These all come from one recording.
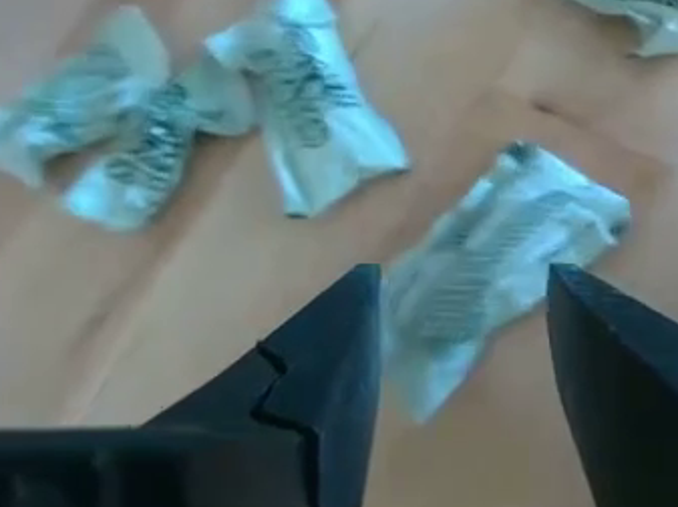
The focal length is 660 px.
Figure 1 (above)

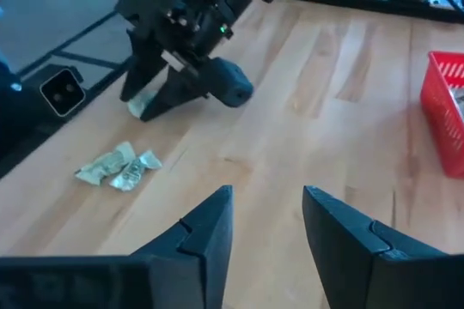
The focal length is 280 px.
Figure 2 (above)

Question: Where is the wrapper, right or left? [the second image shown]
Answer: left

